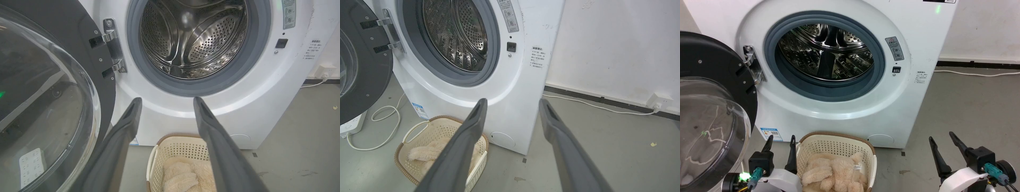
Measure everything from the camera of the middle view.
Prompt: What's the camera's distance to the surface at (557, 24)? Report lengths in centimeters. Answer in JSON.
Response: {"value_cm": 24.2}

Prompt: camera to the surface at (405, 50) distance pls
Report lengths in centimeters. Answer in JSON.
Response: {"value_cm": 45.2}

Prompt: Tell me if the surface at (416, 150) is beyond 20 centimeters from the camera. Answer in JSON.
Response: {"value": true}

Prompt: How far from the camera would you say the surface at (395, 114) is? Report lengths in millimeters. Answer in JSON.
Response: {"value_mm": 757}

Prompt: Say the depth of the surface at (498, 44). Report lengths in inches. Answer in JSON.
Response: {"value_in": 13.0}

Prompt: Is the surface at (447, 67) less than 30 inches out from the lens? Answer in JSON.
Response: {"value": true}

